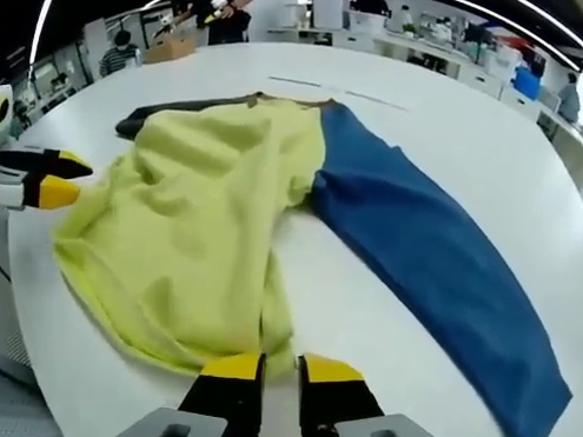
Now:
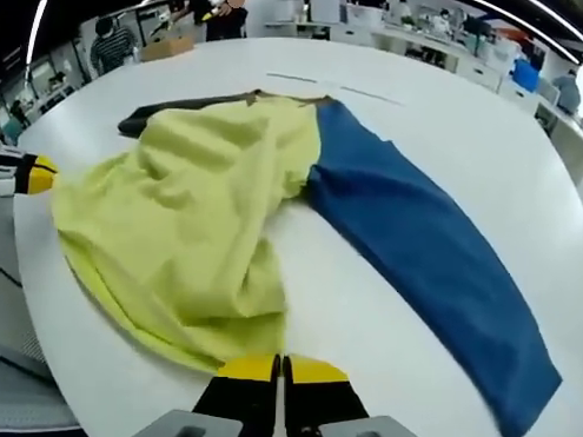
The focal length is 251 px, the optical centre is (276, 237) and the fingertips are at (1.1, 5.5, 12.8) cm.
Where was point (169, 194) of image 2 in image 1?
[163, 200]
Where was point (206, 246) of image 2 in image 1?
[203, 256]
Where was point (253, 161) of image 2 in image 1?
[254, 166]
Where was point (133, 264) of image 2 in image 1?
[124, 273]
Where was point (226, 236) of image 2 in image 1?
[225, 245]
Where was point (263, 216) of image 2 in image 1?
[267, 224]
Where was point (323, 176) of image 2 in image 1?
[329, 182]
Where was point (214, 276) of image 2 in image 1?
[212, 289]
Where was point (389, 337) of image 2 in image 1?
[398, 357]
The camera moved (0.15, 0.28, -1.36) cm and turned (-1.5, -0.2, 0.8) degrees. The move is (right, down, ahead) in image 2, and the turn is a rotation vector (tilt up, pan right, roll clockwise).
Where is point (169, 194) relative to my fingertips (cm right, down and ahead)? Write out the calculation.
Same point in image 1: (163, 200)
Lens distortion: small
Corrected for the turn = (163, 200) rotated by (1.5, 0.2, -0.8) degrees = (163, 195)
Disparity in x = 163 - 169 = -6 px, too small to triangulate
Depth ~ 20.9 cm
Right of the camera ~ -9.8 cm
Down from the camera ~ -3.9 cm
From the fingertips = (right, down, depth) - fingertips = (-9.8, -3.9, 20.9) - (1.1, 5.5, 12.8) = (-10.9, -9.4, 8.1) cm
Is that point where the fingertips would close? no
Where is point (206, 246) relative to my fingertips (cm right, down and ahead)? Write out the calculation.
Same point in image 1: (203, 256)
Lens distortion: small
Corrected for the turn = (203, 256) rotated by (1.5, 0.2, -0.8) degrees = (204, 250)
Disparity in y = 250 - 246 = 4 px, too small to triangulate
Depth ~ 16.6 cm
Right of the camera ~ -4.8 cm
Down from the camera ~ 0.6 cm
From the fingertips = (right, down, depth) - fingertips = (-4.8, 0.6, 16.6) - (1.1, 5.5, 12.8) = (-5.9, -4.9, 3.8) cm
Is that point where the fingertips would close? no
